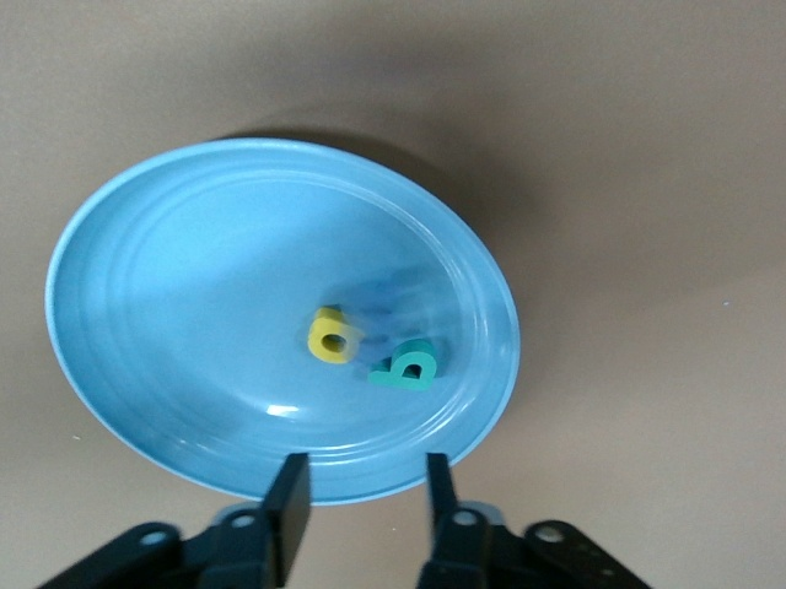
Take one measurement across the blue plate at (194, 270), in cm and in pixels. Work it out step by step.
Physical size ~ 18.8 cm
Opposite edges: (46, 298), (518, 341)
Size in pixels = sqrt((518 - 46)**2 + (341 - 298)**2) = 474 px
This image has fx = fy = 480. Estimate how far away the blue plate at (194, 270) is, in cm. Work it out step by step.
Depth = focal length * physical size / size in pixels = 480 * 18.8 / 474 = 19.0 cm
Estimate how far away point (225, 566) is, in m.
0.092
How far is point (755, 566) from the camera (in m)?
0.347
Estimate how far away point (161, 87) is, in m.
0.168
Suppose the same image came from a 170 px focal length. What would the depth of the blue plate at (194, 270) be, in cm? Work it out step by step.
Depth = focal length * physical size / size in pixels = 170 * 18.8 / 474 = 6.7 cm
